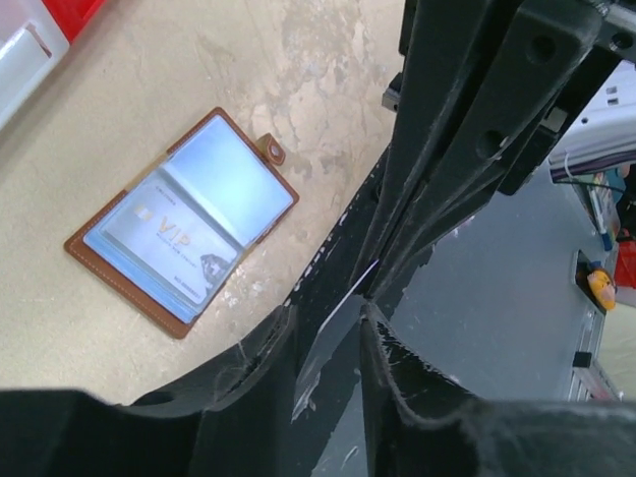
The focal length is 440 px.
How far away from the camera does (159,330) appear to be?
33.0 cm

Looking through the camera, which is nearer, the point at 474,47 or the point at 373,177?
the point at 474,47

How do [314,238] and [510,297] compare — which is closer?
[314,238]

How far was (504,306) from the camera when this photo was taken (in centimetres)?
59.5

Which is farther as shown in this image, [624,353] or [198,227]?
[624,353]

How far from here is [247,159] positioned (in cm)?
37.0

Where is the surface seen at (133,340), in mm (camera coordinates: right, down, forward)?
(-130, 72, 319)

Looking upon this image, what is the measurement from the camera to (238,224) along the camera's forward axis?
1.194 feet

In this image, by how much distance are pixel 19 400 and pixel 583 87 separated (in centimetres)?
18.2

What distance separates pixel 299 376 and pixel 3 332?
0.21 meters

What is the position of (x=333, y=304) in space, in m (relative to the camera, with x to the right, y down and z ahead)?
(0.015, 0.063, 0.418)

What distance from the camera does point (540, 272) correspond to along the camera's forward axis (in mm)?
672

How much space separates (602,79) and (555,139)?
2.5cm

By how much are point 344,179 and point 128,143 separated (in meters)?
0.21

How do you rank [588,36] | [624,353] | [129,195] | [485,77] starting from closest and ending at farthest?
1. [588,36]
2. [485,77]
3. [129,195]
4. [624,353]

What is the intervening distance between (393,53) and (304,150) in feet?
0.66

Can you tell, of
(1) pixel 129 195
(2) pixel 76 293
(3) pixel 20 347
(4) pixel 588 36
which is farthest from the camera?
(1) pixel 129 195

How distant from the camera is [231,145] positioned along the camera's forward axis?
0.36 m

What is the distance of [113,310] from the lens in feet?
1.03

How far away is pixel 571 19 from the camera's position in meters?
0.11

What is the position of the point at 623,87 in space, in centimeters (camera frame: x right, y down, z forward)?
(27.3, -13.5, 36.8)

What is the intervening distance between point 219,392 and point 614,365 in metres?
1.65

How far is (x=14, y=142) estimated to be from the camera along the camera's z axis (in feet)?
0.95
